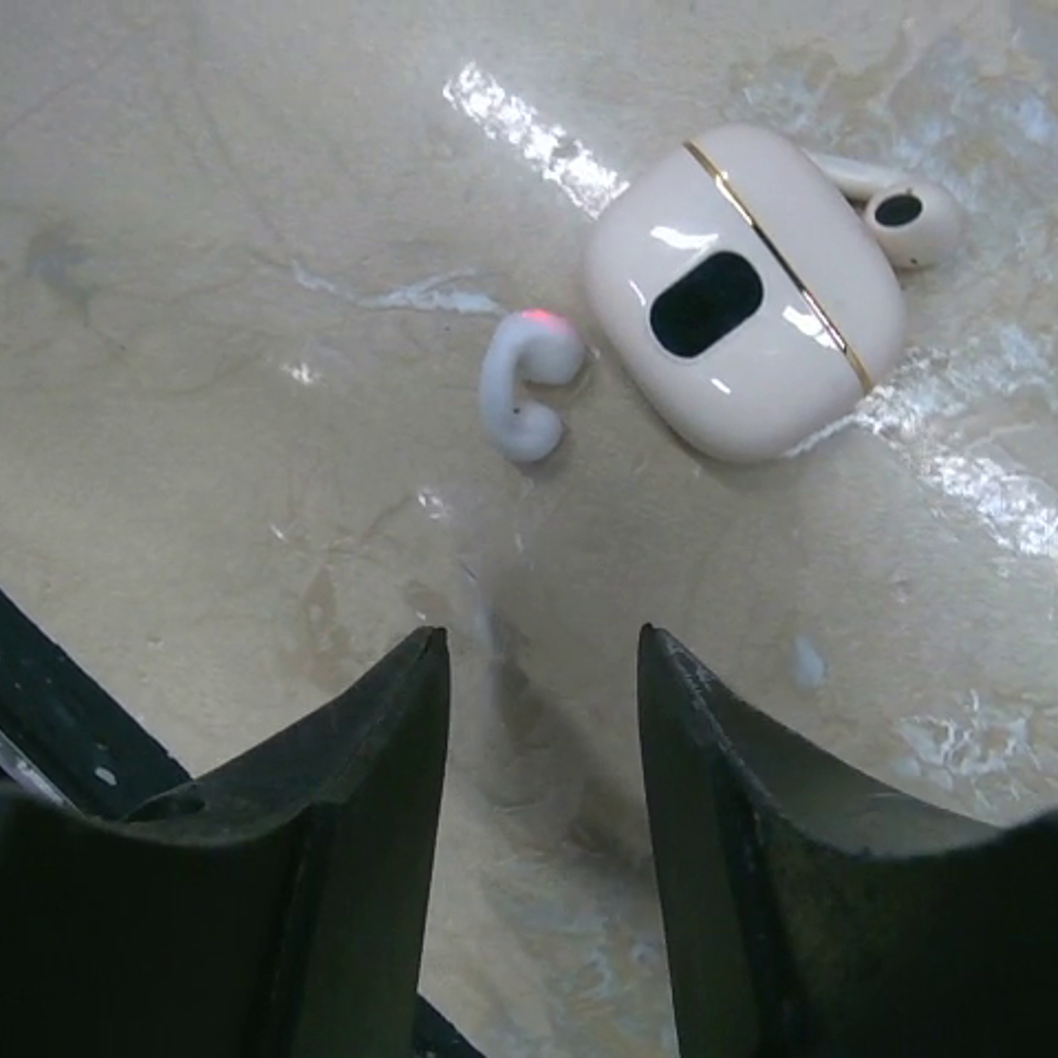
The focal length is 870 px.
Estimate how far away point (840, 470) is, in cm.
16.0
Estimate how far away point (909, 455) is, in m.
0.157
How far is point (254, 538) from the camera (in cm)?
18.8
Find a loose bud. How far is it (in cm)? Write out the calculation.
Position in the image: (501, 382)
Endpoints: (505, 457), (548, 311)
Size in pixels = √((548 − 505)² + (457 − 311)²) = 152 px
Physical size ≈ 2.7 cm
Distance from the camera = focal length × physical size ÷ size in pixels = 870 × 2.7 ÷ 152 = 15.5 cm
